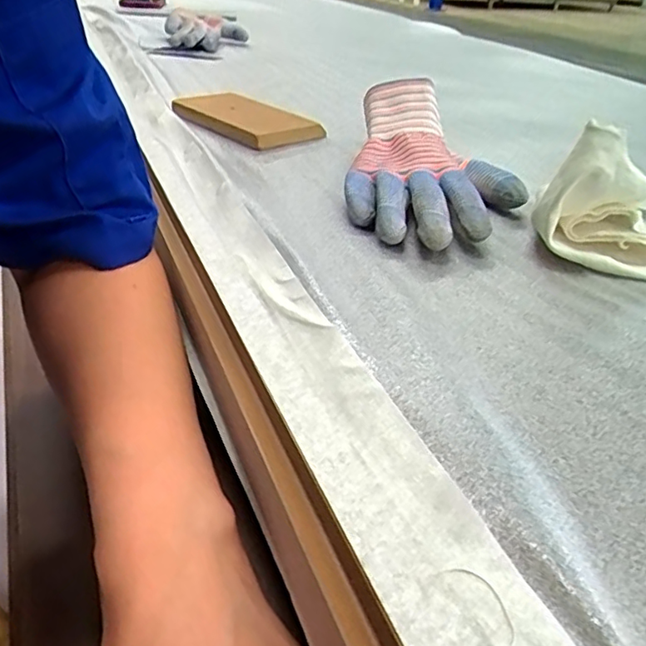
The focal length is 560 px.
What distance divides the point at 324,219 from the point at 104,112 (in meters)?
0.14

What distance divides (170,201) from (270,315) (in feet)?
0.49

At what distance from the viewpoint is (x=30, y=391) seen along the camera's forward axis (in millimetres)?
459

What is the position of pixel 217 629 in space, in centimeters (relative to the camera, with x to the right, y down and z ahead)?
(-3.5, 10.2, 18.5)

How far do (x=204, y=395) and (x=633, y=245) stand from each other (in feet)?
0.87

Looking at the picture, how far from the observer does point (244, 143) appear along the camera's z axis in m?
0.47

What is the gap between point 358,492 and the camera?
0.18 meters

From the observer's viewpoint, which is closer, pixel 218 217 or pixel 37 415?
pixel 218 217

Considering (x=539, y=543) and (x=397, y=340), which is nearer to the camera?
(x=539, y=543)

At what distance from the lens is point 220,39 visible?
0.92 m

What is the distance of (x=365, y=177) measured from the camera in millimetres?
375

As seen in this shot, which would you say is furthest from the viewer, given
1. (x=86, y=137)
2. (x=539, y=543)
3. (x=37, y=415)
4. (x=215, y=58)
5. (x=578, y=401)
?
(x=215, y=58)

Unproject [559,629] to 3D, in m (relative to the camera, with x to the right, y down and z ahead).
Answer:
(0.061, 0.079, 0.143)

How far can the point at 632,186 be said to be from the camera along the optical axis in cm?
32.2

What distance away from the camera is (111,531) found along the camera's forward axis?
8.02 inches

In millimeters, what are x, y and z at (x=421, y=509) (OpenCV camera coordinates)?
(31, 59, 175)

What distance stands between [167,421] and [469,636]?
0.476ft

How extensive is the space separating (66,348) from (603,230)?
31.2cm

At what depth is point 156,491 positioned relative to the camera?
0.21 meters

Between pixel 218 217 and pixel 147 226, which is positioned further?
pixel 218 217

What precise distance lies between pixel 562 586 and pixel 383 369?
9.7cm

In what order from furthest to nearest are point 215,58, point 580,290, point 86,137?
point 215,58 → point 580,290 → point 86,137

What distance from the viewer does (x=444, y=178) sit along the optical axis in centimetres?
36.3
